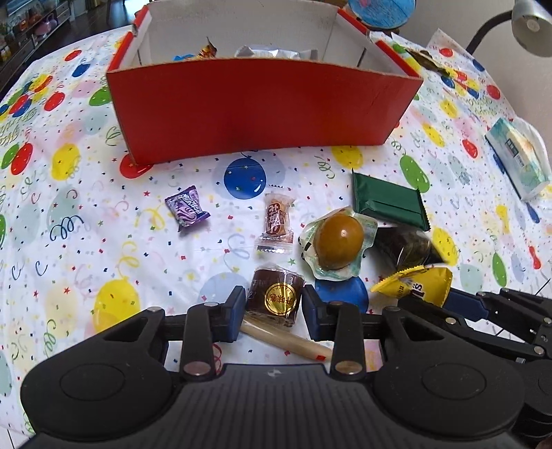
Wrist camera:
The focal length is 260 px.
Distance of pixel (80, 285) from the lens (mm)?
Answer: 164
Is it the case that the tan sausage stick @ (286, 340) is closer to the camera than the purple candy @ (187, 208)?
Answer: yep
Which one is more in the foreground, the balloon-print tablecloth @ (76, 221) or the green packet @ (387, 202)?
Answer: balloon-print tablecloth
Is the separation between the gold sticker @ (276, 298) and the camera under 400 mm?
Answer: yep
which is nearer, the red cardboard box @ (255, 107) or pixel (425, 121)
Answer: red cardboard box @ (255, 107)
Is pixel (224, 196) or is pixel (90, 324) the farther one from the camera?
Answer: pixel (224, 196)
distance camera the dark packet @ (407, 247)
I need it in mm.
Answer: 185
